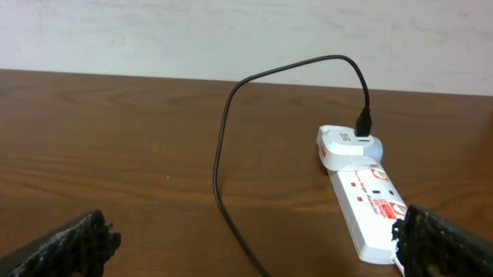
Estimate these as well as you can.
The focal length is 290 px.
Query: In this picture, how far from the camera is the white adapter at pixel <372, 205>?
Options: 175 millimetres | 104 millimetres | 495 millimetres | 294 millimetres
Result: 294 millimetres
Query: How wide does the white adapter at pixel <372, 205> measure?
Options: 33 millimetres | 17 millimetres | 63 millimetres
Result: 63 millimetres
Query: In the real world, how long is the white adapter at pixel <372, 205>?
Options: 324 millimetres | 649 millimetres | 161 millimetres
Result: 161 millimetres
